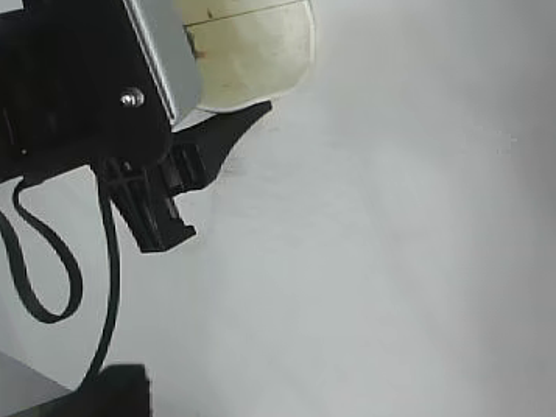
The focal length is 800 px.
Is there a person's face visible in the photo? No, there is not.
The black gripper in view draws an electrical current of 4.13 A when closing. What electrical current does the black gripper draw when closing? The black gripper draws 4.13 A when closing.
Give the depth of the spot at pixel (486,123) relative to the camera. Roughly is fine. 34 cm.
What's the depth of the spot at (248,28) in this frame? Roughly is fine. 38 cm.
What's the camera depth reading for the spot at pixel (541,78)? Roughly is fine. 32 cm.
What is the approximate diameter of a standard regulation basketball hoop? About 46 centimetres (18 inches).
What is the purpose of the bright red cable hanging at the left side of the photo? The cable there is black, not red.
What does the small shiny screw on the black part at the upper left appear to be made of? The screw appears to be made of metal.
